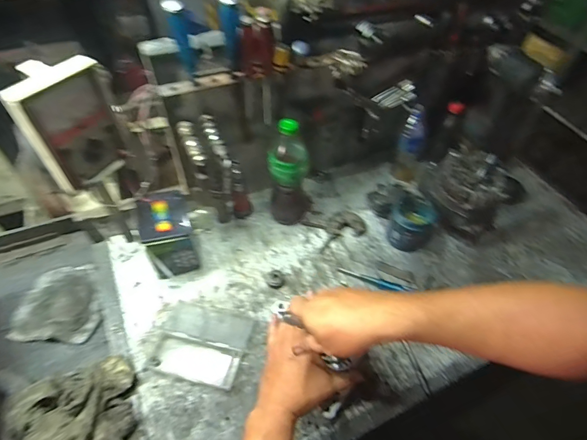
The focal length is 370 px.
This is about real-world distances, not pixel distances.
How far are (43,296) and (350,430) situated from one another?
2.216 feet

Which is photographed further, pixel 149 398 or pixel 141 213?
pixel 141 213

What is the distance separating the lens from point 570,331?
0.336 metres

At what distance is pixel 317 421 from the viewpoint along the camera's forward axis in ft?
2.059

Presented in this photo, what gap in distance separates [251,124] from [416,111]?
382 mm

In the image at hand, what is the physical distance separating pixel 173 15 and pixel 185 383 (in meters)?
0.598

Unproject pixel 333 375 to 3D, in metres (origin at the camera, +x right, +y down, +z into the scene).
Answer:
(0.059, 0.224, 0.523)

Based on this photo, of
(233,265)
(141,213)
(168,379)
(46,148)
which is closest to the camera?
(46,148)

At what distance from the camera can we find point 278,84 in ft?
2.246

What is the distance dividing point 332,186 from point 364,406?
535mm

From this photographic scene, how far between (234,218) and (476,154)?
23.37 inches

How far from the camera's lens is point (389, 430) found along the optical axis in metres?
1.411

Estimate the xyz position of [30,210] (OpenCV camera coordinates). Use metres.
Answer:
(-0.865, -0.033, 1.266)

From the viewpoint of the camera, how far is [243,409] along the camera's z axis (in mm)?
645

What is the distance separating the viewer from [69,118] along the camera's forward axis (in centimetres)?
55.3

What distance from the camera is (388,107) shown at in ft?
2.687

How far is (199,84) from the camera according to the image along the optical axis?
2.048ft

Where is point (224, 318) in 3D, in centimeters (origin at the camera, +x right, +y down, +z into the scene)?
(-13.5, 19.6, 73.5)

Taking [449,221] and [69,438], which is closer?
[69,438]

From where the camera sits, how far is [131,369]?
0.669 metres

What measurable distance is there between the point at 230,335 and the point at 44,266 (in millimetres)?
503

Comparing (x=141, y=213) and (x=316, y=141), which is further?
(x=316, y=141)

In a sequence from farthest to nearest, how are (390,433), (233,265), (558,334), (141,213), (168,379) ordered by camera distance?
(390,433) > (233,265) > (141,213) > (168,379) > (558,334)
